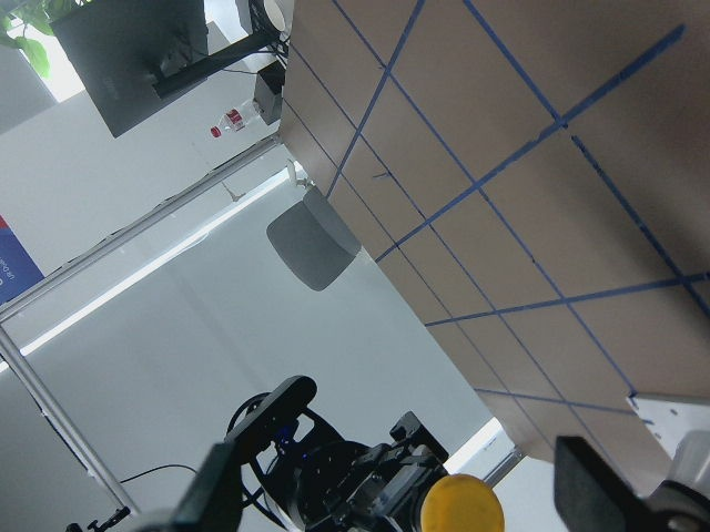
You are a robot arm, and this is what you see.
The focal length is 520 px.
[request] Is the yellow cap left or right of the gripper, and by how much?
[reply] 4.1 centimetres to the right.
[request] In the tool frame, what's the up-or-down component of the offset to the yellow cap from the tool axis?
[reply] 7.8 centimetres down.
